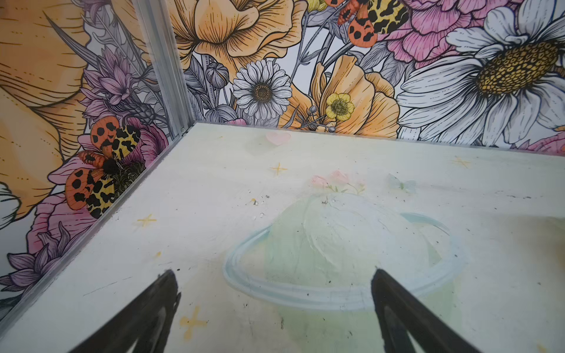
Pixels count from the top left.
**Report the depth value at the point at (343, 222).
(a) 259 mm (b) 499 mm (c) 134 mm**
a

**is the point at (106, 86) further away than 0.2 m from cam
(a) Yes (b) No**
a

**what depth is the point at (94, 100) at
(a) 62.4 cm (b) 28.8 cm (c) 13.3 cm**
b

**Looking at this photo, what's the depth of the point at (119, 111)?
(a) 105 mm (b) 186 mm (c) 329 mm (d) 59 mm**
c

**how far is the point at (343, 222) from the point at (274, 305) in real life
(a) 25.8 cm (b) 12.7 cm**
b

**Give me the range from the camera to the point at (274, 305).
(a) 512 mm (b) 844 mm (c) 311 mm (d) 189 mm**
d

